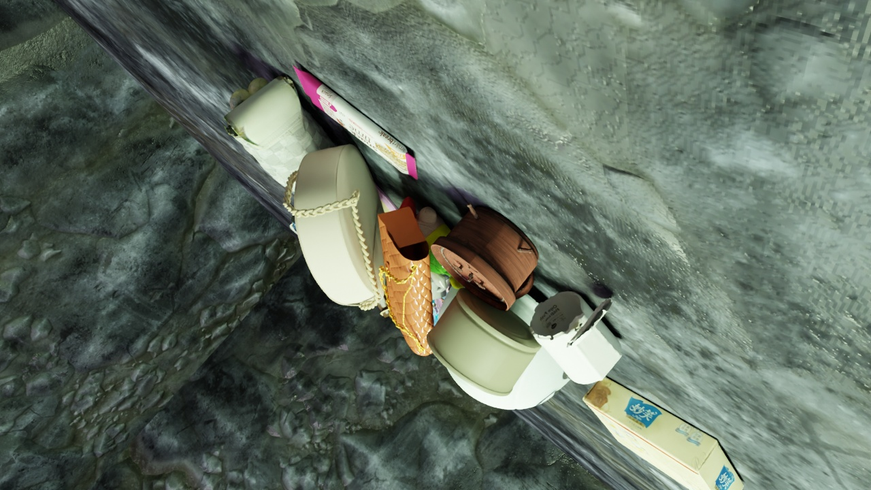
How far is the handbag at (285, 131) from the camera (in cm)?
93.2
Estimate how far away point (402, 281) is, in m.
0.793
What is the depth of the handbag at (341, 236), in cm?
88.8
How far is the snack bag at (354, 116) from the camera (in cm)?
78.7
